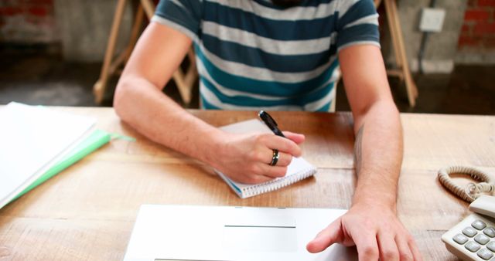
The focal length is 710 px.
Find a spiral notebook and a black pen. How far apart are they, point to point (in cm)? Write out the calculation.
Spiral notebook: at (275, 184), depth ≈ 113.8 cm
Black pen: at (270, 123), depth ≈ 121.7 cm
Difference in the image plane ≈ 10.0 cm
Depth difference = 121.7 - 113.8 = 7.9 cm
Distance = √(difference in the image plane² + depth difference²) = √(10.0² + 7.9²) = 12.7 cm
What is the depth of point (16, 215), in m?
1.067
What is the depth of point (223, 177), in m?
1.157
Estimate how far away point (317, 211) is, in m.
1.076
